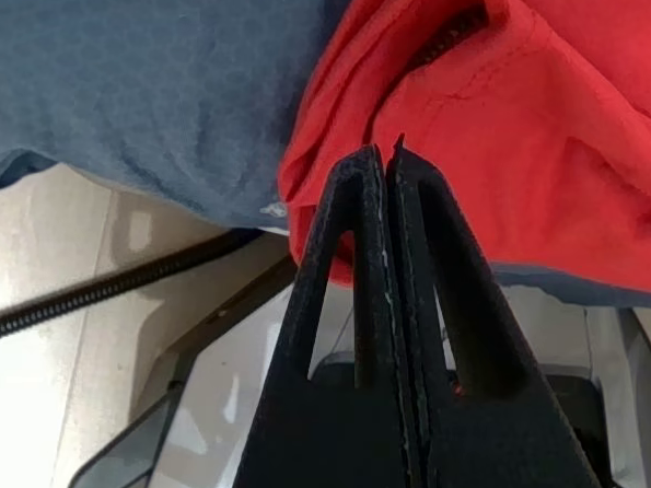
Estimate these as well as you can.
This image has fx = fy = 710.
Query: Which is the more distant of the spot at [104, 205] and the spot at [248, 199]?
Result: The spot at [104, 205], I'd say.
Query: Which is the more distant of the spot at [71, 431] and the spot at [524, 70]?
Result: The spot at [71, 431], I'd say.
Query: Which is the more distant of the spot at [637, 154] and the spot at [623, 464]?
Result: The spot at [623, 464], I'd say.
